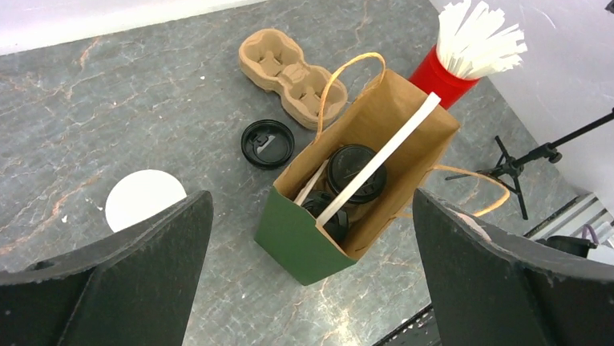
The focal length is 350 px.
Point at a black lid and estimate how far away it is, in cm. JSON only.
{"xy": [266, 136], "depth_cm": 62.6}
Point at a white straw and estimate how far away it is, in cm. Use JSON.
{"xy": [431, 101], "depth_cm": 41.1}
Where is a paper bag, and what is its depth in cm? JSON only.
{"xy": [296, 242], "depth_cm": 40.5}
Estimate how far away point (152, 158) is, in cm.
57.7
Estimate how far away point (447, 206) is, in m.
0.120
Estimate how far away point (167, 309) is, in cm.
10.4
